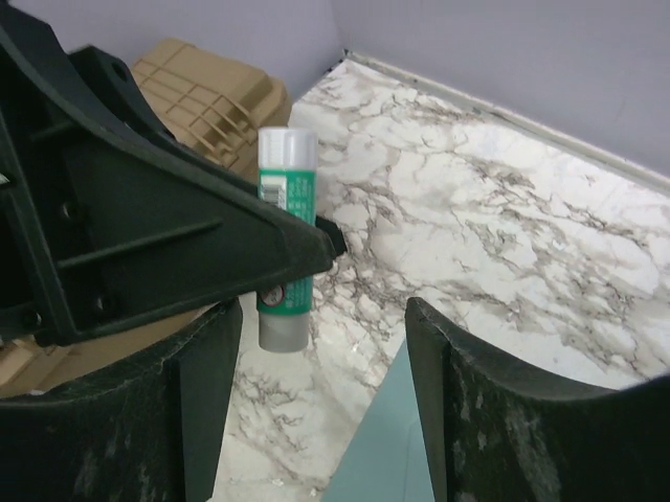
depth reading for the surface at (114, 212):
13 centimetres.
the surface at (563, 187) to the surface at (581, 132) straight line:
9 centimetres.
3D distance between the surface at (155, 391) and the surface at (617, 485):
8 centimetres.
